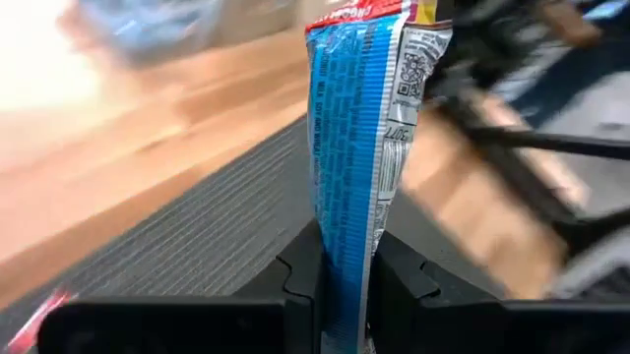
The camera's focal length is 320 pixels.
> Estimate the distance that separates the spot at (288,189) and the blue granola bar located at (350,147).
0.299 m
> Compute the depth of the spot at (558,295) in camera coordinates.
0.461 m
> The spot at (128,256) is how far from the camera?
0.275 m
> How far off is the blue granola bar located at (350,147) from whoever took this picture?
0.073 m
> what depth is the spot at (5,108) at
0.291 m
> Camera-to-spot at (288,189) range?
0.368 m
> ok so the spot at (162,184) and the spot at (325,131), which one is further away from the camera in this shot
the spot at (162,184)
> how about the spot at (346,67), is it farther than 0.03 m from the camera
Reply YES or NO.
YES
